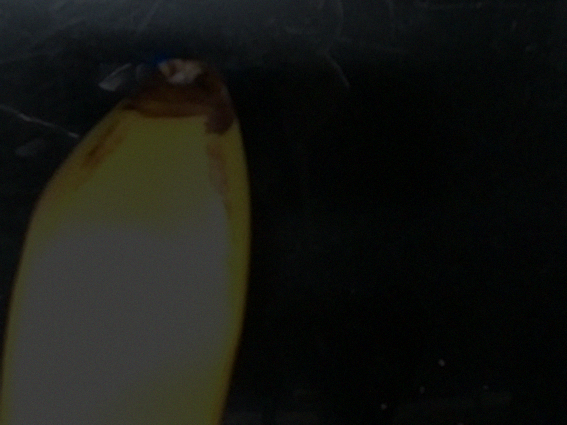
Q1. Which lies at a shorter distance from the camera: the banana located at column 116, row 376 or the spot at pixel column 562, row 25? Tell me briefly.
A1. The banana located at column 116, row 376.

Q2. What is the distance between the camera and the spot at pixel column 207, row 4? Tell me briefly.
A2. Close to 12.7cm.

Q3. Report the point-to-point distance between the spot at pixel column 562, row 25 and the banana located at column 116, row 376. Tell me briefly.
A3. Roughly 9.8cm.

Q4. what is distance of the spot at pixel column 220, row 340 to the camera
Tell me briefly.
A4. 10.7cm from the camera.

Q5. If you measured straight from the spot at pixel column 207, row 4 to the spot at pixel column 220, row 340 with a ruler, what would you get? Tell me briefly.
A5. roughly 5.7cm

